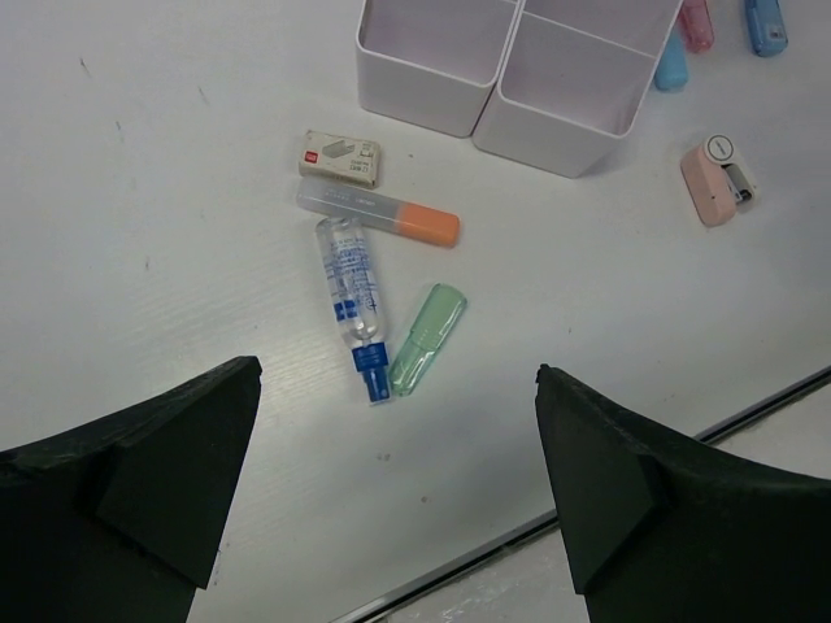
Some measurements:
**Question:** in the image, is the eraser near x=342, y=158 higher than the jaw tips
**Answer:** Yep.

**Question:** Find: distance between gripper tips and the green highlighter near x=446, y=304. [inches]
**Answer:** The green highlighter near x=446, y=304 is 8.6 inches away.

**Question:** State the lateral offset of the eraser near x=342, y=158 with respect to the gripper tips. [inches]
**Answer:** That's 1.9 inches to the left.

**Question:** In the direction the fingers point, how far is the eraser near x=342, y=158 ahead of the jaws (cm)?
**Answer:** 23.6 centimetres.

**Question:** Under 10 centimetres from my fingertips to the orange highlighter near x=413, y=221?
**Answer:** nope

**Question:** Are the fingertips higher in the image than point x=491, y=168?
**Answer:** Nope.

